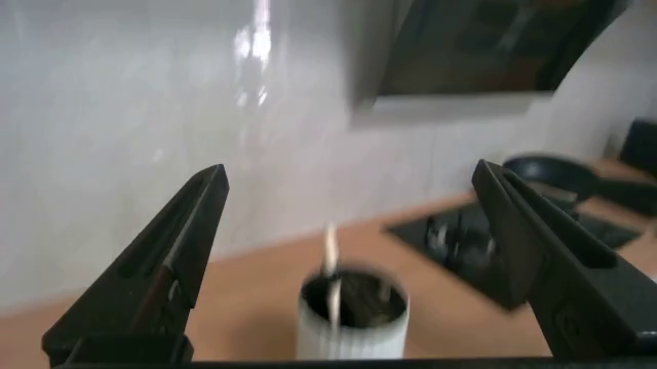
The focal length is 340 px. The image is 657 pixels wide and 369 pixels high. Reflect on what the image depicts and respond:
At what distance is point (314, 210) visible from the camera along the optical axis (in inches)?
40.62

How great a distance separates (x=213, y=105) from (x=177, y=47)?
0.134 metres

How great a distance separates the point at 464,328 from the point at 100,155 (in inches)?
32.40

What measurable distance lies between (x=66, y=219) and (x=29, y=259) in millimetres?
108

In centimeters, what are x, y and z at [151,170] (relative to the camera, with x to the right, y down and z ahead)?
(-39.2, -4.1, 73.4)

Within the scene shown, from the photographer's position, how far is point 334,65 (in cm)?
87.2

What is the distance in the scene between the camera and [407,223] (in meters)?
1.080

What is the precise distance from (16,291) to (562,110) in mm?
1864

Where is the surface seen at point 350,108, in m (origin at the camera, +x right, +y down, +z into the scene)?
(0.063, -0.230, 0.950)

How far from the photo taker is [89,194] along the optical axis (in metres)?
0.685

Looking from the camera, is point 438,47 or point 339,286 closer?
point 339,286

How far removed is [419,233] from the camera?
1027 millimetres

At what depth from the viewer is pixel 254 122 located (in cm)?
81.8

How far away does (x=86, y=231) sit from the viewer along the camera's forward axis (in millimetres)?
709

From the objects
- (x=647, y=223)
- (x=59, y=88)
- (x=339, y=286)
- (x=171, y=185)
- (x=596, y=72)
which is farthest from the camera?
(x=596, y=72)

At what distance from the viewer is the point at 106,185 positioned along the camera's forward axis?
0.695 m

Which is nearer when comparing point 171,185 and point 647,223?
point 171,185

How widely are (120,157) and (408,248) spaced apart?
75.1 cm

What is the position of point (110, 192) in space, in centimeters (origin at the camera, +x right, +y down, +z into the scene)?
(-46.5, 0.7, 70.4)

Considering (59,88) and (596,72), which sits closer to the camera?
(59,88)

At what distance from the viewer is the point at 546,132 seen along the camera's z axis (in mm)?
1430

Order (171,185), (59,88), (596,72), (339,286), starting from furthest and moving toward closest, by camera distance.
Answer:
(596,72)
(171,185)
(59,88)
(339,286)

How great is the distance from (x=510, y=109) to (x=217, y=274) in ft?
3.874
